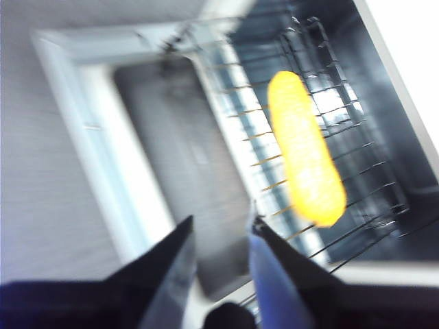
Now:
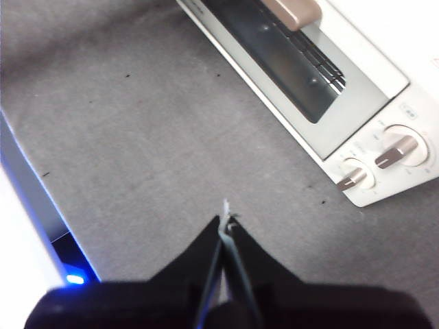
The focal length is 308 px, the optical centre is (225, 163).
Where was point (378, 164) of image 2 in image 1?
out of view
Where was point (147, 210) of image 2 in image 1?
hidden
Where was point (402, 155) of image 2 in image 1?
out of view
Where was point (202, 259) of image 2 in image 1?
on the gripper
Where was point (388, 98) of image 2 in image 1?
out of view
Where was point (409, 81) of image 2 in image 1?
out of view
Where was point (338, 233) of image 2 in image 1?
out of view
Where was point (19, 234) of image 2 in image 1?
out of view
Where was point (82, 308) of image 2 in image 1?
on the gripper
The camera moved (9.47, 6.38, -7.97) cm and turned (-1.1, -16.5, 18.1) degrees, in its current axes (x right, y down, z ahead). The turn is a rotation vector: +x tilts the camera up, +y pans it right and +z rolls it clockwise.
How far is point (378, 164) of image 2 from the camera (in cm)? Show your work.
Same point in image 1: out of view, so can't triangulate
Depth ≈ 24.7 cm
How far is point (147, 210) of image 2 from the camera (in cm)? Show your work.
Same point in image 1: hidden, so can't triangulate
Depth ≈ 35.5 cm
